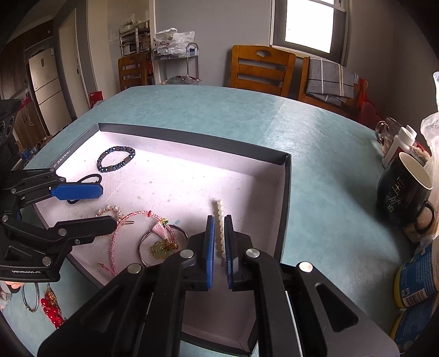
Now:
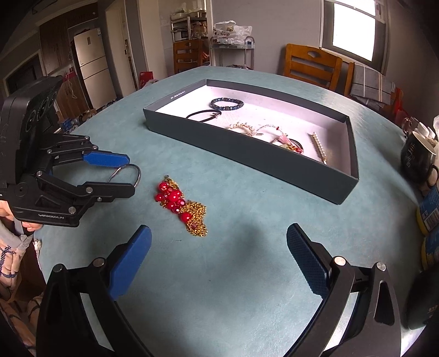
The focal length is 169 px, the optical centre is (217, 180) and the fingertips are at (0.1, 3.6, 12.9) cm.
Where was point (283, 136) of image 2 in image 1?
[158, 225]
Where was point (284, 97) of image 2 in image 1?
[184, 138]
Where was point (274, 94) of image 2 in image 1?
[171, 135]
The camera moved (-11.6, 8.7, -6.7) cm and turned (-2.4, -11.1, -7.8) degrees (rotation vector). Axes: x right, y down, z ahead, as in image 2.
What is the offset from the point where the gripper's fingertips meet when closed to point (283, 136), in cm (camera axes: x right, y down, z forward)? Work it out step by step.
Same point in image 1: (158, 225)
Lens distortion: too large to triangulate
Depth by eye ≈ 21.1 cm
Right of the camera ≈ 9.0 cm
Down from the camera ≈ -5.9 cm
Offset = (right, down, depth) - fingertips = (9.0, -5.9, 21.1) - (0.1, 3.6, 12.9) = (8.9, -9.5, 8.2) cm
Between the fingers? no
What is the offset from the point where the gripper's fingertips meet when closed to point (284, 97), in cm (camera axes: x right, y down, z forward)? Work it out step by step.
Same point in image 1: (184, 138)
Lens distortion: too large to triangulate
Depth by eye ≈ 25.9 cm
Right of the camera ≈ 12.0 cm
Down from the camera ≈ -14.7 cm
Offset = (right, down, depth) - fingertips = (12.0, -14.7, 25.9) - (0.1, 3.6, 12.9) = (11.9, -18.3, 13.0) cm
Between the fingers? no
